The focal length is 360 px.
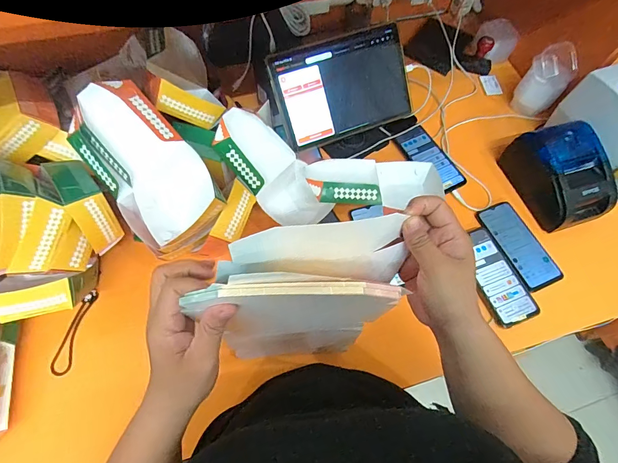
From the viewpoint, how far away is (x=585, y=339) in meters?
1.292

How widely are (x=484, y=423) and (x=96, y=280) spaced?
57.3cm

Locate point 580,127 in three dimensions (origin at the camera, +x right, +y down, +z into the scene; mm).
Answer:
(482, -185, 633)

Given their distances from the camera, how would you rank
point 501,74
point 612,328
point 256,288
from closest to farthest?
point 256,288 → point 501,74 → point 612,328

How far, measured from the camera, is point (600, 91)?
2.052 ft

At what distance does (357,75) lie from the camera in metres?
0.652

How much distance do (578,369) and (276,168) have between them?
139.1 cm

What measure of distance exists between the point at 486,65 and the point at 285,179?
575 mm

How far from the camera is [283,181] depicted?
674mm

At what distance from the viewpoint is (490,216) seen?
0.667 metres

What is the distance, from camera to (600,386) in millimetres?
1263

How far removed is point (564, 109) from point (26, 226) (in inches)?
35.87

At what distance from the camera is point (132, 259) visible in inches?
24.27

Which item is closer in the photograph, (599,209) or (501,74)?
(599,209)

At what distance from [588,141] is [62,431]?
97.1 centimetres

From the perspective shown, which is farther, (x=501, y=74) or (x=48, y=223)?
(x=501, y=74)

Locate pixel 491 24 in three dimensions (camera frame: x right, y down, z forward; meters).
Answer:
(0.422, -0.478, 0.824)

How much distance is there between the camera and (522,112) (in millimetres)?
775

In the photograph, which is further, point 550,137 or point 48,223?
point 550,137

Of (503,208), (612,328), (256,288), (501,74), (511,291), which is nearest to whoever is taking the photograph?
(256,288)

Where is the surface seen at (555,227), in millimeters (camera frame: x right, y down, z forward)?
(446, -8, 643)

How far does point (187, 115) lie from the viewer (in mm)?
561

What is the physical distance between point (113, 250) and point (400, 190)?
52.7cm
